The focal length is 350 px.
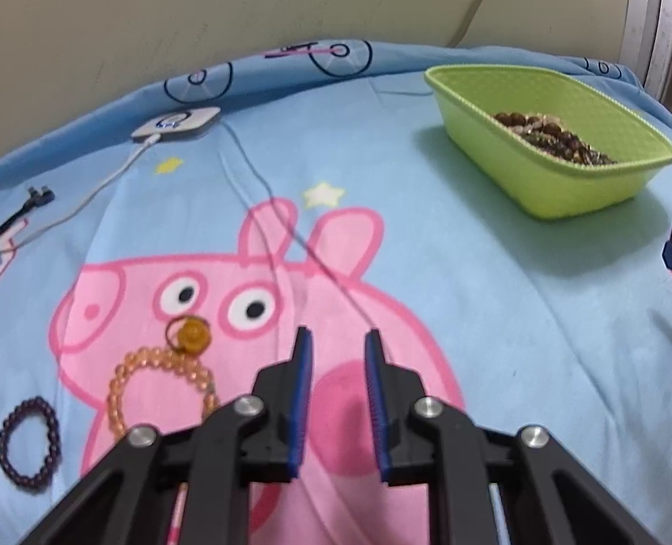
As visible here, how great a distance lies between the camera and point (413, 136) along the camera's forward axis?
0.266m

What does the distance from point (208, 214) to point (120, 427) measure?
0.473ft

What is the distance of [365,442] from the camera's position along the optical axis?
124mm

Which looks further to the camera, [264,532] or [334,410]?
[334,410]

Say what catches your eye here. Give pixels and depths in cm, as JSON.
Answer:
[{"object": "blue cartoon-pig bedsheet", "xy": [501, 297], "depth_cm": 16.0}]

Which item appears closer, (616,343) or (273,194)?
(616,343)

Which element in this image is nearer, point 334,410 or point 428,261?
point 334,410

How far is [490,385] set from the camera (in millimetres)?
133

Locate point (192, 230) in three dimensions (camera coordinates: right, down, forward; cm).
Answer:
(-9.3, -2.7, 21.2)

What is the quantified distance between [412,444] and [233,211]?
18.7 cm

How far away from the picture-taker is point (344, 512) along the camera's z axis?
0.106 metres

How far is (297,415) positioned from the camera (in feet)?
0.262

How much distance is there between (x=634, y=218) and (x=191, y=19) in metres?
0.451

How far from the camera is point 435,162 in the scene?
0.240 metres

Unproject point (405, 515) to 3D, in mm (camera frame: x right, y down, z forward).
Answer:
(25, 89, 104)

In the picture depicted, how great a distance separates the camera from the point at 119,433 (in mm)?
127

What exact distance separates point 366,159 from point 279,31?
212 millimetres

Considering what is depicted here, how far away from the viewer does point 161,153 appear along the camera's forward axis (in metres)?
0.289
